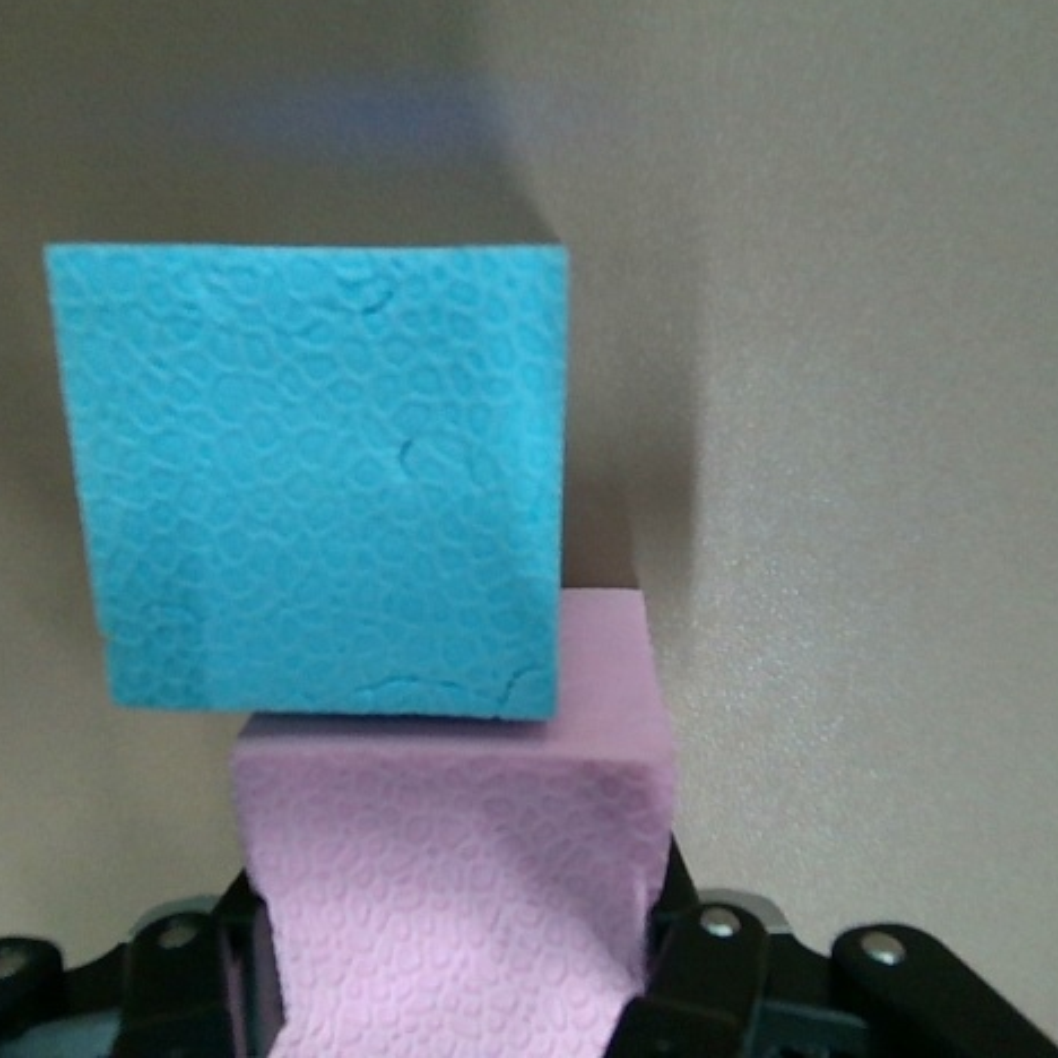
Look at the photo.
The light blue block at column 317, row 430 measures 60 millimeters across.
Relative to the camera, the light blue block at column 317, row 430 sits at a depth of 106 millimeters.
